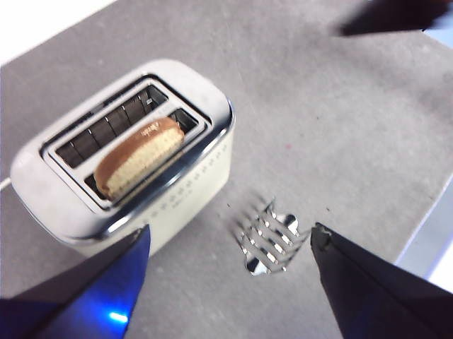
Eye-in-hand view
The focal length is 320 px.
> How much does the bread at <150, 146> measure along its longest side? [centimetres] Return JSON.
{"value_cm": 10.2}
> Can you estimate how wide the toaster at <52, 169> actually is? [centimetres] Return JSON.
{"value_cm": 24.7}
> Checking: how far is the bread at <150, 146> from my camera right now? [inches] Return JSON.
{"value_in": 12.6}
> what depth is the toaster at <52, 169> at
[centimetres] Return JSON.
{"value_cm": 34.8}
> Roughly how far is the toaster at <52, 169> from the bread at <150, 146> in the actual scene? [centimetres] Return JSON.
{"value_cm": 11.7}
